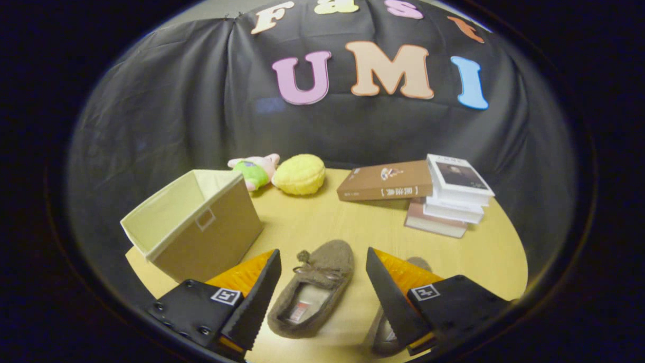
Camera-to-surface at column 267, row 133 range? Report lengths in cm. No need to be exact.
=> About 87 centimeters.
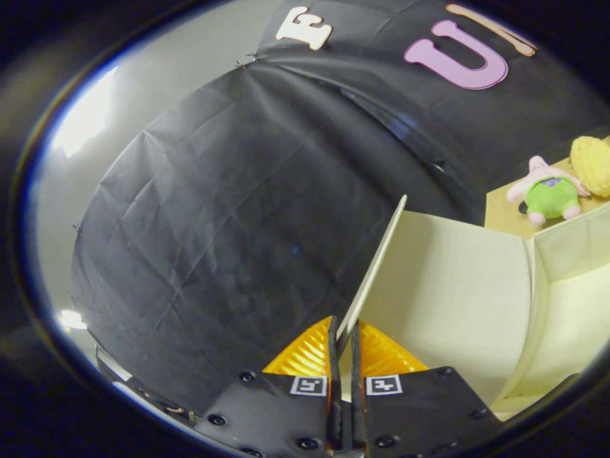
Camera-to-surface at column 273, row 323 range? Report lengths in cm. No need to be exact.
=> About 49 centimeters.
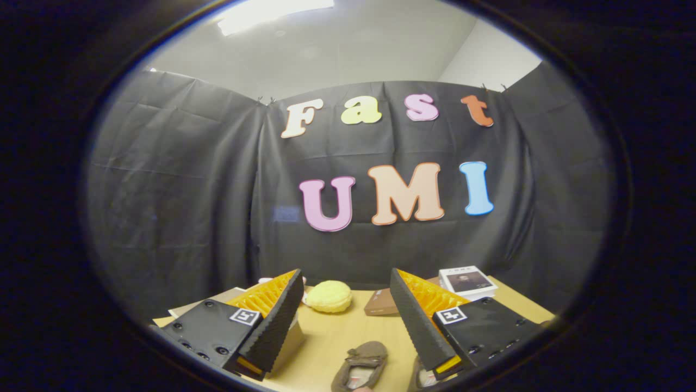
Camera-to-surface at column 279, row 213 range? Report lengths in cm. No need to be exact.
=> About 99 centimeters.
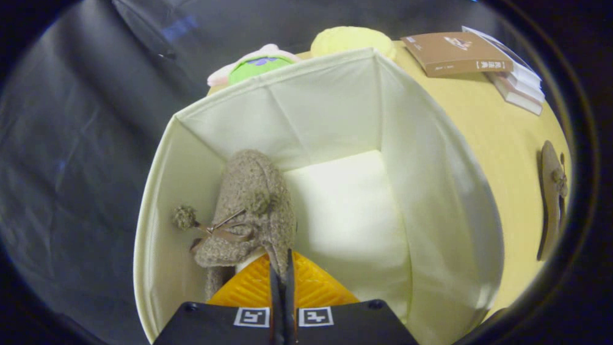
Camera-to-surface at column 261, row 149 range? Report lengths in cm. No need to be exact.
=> About 22 centimeters.
